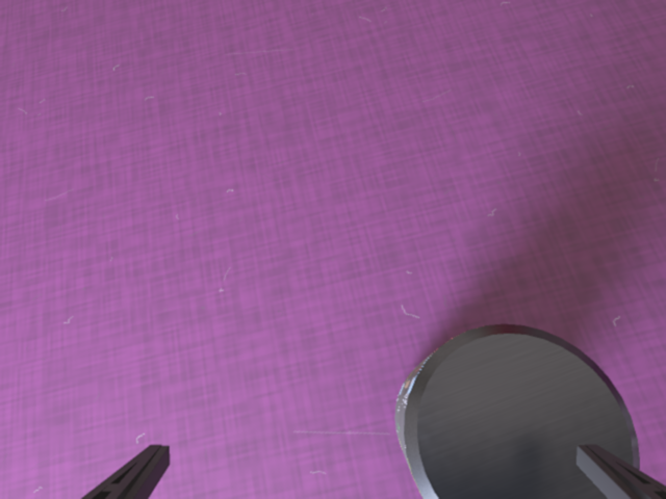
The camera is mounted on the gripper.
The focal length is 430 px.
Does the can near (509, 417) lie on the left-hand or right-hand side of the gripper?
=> Right.
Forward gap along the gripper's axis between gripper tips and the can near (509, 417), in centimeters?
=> ~2.6 centimeters.
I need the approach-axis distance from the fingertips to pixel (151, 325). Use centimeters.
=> ~16.4 centimeters.
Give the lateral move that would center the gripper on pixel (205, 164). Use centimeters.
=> Left: 10.5 centimeters.
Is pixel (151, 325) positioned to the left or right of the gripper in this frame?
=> Left.
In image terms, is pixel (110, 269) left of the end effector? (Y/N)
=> Y.
